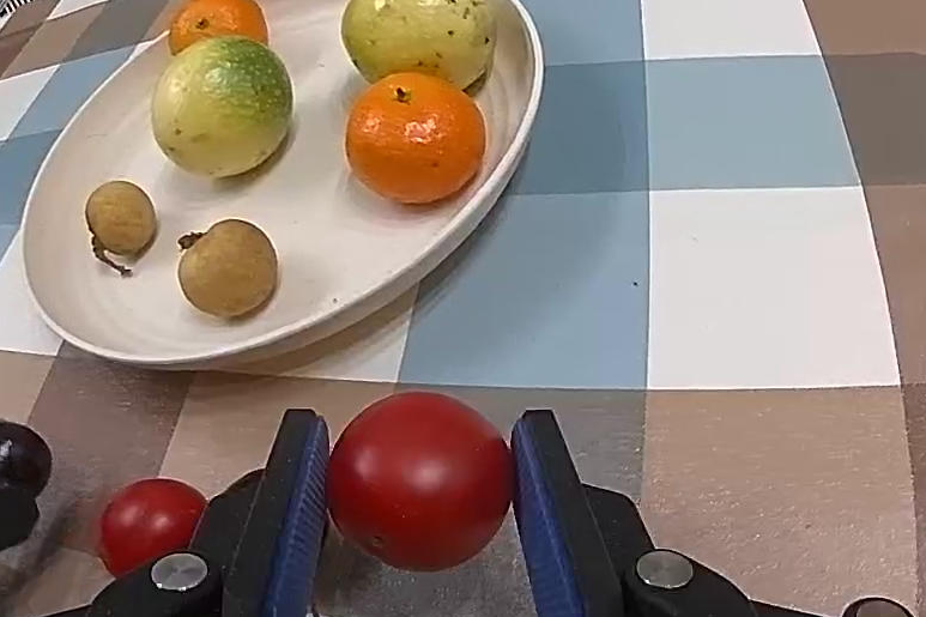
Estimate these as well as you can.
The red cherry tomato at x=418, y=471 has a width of 0.030 metres.
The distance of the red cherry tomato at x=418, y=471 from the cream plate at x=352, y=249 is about 0.157 metres.
